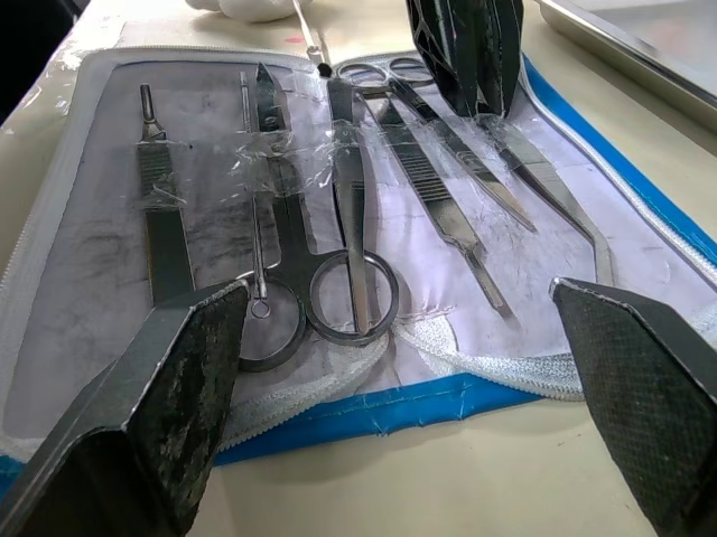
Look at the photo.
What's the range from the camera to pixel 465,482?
8.8 cm
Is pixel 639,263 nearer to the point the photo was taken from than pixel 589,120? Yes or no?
yes
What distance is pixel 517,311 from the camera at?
11.0 cm
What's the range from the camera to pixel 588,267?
12.0 cm
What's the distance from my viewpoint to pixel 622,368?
7.3 cm
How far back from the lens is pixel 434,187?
14.2 cm
